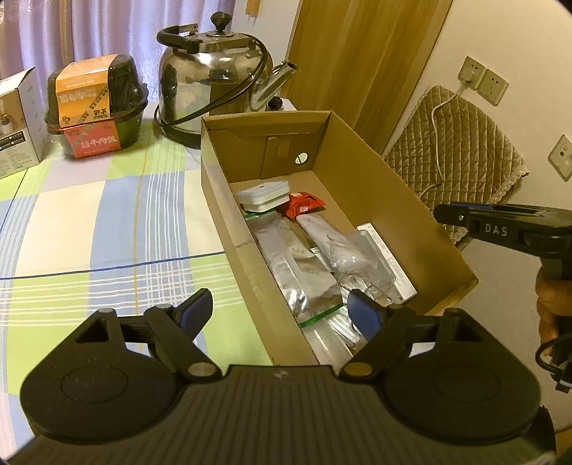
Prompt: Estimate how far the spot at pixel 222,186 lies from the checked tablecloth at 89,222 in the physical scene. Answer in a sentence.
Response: In the real scene, the checked tablecloth at 89,222 and the spot at pixel 222,186 are separated by 23.6 centimetres, point to point.

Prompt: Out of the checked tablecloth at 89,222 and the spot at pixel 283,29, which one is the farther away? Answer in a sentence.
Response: Between the spot at pixel 283,29 and the checked tablecloth at 89,222, the one that lies farther from the camera is the spot at pixel 283,29.

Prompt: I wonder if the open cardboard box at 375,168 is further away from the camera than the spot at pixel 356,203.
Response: No.

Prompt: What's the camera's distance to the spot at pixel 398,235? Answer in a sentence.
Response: From the lens, the spot at pixel 398,235 is about 33.4 centimetres away.

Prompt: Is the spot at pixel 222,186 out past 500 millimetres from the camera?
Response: No.

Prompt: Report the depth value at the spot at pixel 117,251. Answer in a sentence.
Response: Seen from the camera, the spot at pixel 117,251 lies at a depth of 30.9 centimetres.

